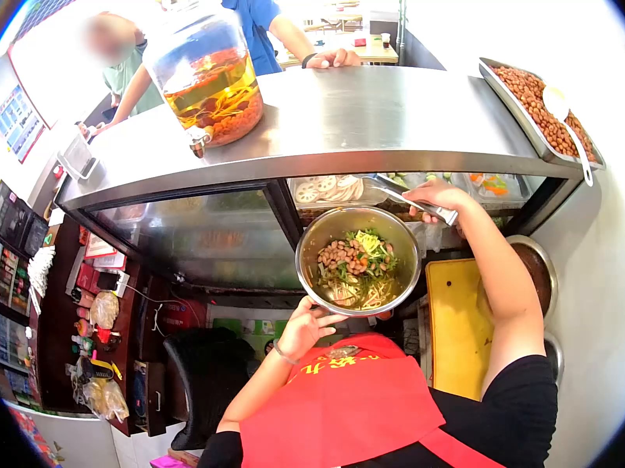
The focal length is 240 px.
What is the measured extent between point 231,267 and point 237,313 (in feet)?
1.727

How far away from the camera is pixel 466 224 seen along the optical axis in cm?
32.4

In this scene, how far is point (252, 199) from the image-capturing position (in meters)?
0.606

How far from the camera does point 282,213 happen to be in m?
0.464

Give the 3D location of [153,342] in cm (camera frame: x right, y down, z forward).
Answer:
(-70.8, 49.1, 81.1)

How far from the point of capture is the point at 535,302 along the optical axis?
0.752ft

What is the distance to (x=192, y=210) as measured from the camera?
0.635m

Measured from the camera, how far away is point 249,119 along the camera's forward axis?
1.066 feet

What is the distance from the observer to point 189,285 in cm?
112.9

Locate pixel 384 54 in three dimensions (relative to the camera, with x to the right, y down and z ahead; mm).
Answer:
(558, -1418, 1432)

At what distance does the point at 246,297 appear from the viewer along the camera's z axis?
121.9cm

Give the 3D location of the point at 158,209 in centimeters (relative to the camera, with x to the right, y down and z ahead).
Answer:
(-48.9, -7.1, 64.1)

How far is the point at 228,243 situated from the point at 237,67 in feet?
2.258

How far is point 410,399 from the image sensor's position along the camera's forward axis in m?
0.223

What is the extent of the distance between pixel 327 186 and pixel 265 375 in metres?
0.436

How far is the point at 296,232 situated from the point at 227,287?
32.09 inches

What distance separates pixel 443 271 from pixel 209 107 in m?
0.742
